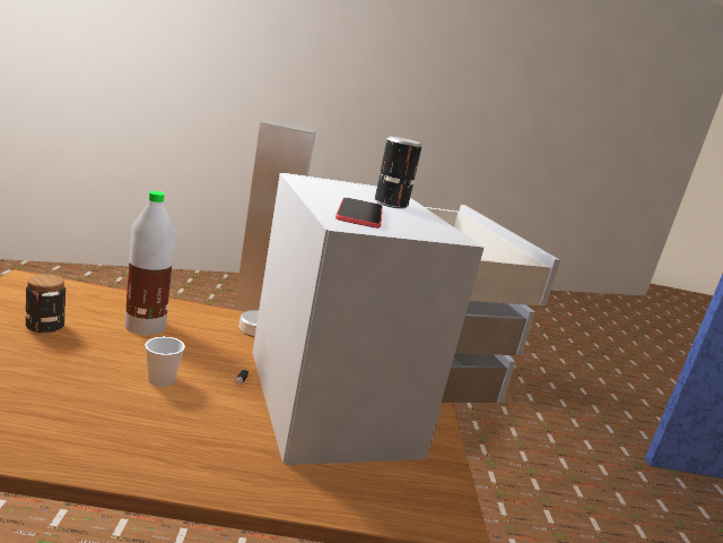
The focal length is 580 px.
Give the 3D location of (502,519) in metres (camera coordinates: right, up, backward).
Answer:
(0.522, -0.920, -2.143)

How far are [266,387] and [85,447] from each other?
0.337m

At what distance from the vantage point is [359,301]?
892 mm

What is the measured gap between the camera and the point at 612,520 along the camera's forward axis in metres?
2.261

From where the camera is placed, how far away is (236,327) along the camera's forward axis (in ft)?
4.601

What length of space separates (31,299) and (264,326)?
0.471 meters

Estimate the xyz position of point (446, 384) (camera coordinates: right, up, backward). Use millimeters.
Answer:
(151, -199, -1025)

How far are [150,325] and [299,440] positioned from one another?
0.510m

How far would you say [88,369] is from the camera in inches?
43.86

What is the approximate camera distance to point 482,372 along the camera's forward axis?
1041 millimetres

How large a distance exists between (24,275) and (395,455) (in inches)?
40.77

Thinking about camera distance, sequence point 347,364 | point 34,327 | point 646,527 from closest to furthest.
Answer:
point 347,364 → point 34,327 → point 646,527

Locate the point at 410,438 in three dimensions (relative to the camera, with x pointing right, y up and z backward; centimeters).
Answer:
(8.7, -29.5, -102.5)

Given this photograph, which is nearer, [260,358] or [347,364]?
[347,364]

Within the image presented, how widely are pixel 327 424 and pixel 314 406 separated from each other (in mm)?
45

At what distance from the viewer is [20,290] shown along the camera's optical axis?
53.73 inches

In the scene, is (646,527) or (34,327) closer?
(34,327)

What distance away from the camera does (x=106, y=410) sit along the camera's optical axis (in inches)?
39.71

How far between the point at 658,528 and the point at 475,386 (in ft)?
5.745

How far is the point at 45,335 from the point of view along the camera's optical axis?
119.9 centimetres

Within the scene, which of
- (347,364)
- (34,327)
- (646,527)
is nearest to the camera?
(347,364)

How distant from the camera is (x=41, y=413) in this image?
3.172ft
